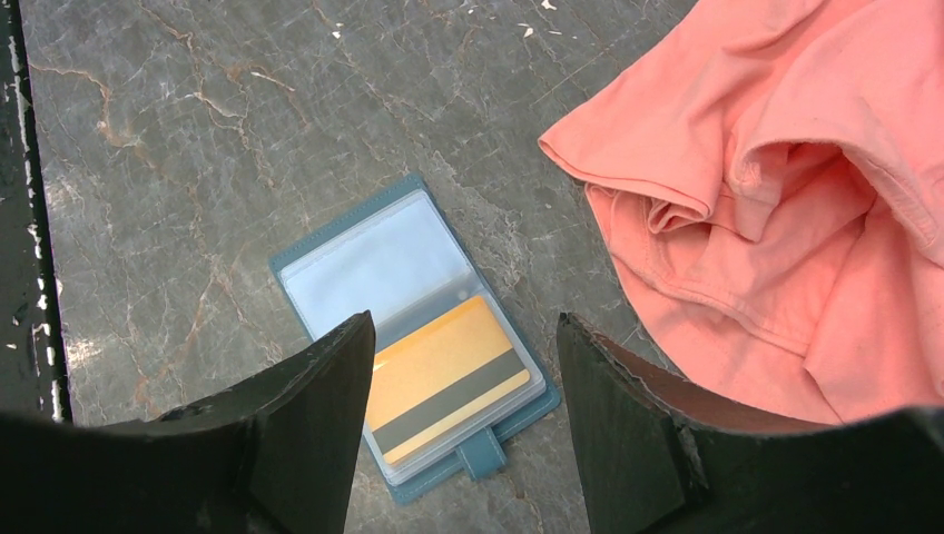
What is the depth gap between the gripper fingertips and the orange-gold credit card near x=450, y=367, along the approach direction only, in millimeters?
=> 38 millimeters.
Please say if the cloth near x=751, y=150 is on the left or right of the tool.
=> Right.
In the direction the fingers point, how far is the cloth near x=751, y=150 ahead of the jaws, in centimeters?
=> 9.8 centimeters.
